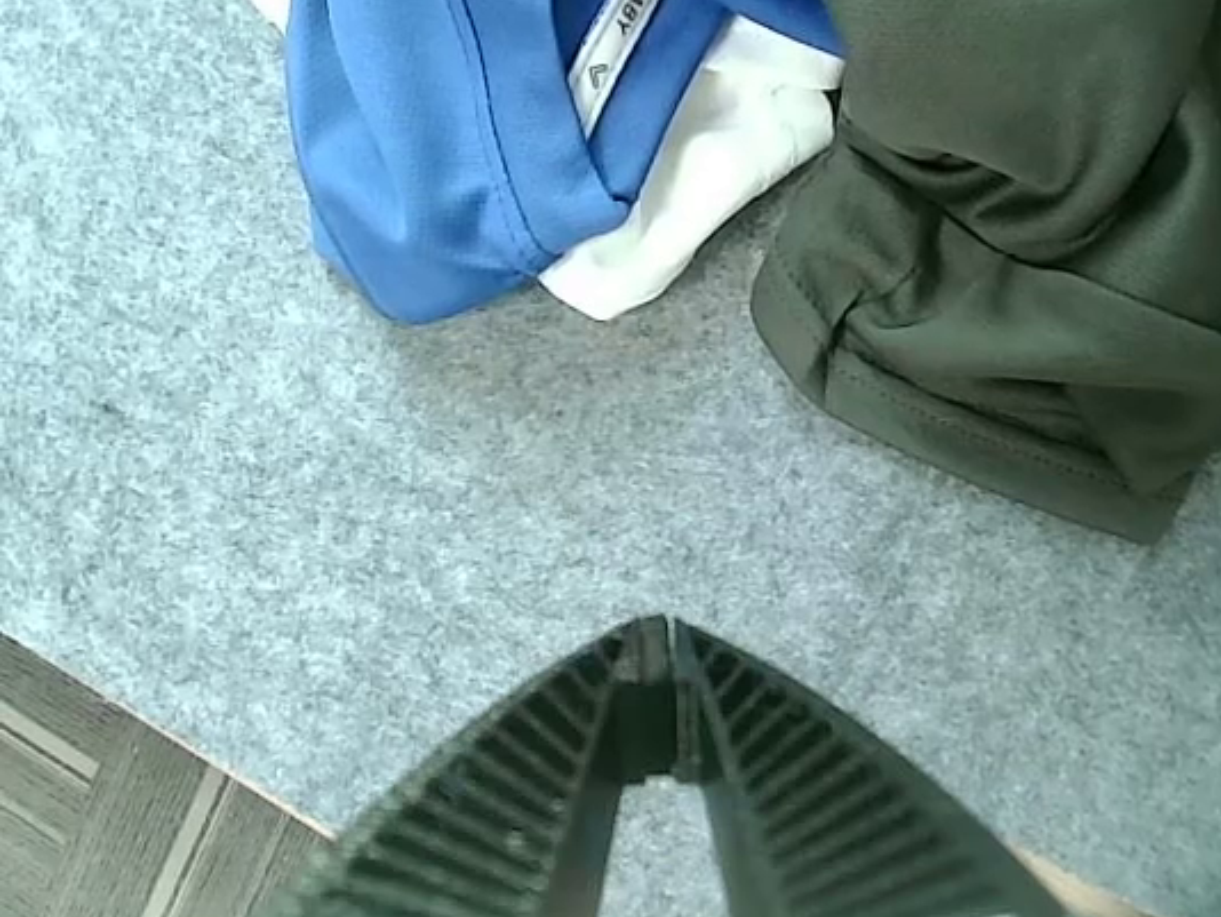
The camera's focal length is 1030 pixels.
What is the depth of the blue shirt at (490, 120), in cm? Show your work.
Real size ≈ 12.2 cm
Endpoints: (291, 120), (831, 120)
Apparent size = 831 - 291 = 540 px
Depth = focal length × real size / apparent size = 1030 × 12.2 / 540 = 23.3 cm
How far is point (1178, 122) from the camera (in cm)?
19.0
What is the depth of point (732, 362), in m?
0.26
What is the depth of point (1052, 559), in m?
0.24
